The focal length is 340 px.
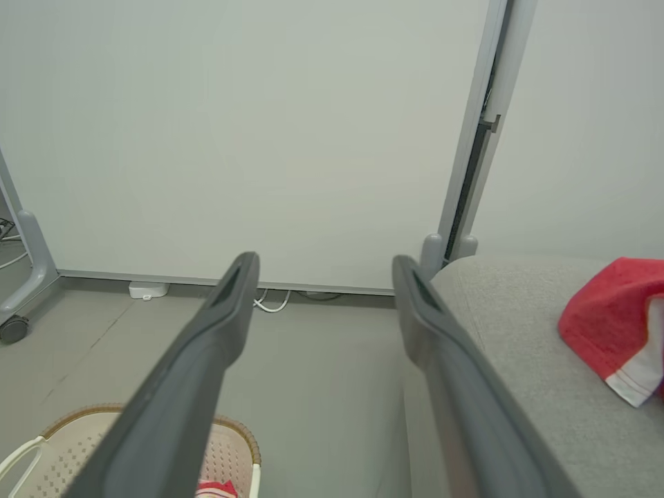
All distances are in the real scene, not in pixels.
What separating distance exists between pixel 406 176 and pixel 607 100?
38.1 cm

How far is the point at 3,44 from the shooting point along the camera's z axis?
0.579m

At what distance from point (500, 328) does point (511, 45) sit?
1.637ft

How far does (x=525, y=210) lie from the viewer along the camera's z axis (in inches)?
28.47

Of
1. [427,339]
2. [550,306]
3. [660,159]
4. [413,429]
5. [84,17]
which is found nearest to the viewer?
[427,339]

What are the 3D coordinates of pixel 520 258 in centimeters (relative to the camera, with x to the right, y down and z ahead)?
(26.8, 1.3, 48.1)

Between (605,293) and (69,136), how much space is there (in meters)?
0.903

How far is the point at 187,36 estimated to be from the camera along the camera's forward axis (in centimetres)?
57.3

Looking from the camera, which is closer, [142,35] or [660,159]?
[142,35]

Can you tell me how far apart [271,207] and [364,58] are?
1.128 ft

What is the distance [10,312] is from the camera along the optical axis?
2.340ft

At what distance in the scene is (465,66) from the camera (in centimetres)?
58.8

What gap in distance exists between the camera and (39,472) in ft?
1.311

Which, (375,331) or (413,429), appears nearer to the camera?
(413,429)

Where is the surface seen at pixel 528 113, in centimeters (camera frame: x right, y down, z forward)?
(36.4, -25.2, 62.0)

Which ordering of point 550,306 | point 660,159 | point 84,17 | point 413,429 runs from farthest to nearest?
point 660,159
point 84,17
point 413,429
point 550,306

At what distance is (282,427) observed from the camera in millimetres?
608

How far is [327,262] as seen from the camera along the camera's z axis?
2.653 ft

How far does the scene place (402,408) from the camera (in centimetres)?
65.4

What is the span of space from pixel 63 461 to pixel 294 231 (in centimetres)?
54.4

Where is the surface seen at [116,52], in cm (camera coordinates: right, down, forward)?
(-39.0, -35.5, 58.8)

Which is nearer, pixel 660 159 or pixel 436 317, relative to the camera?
pixel 436 317

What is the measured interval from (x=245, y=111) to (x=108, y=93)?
0.264 m
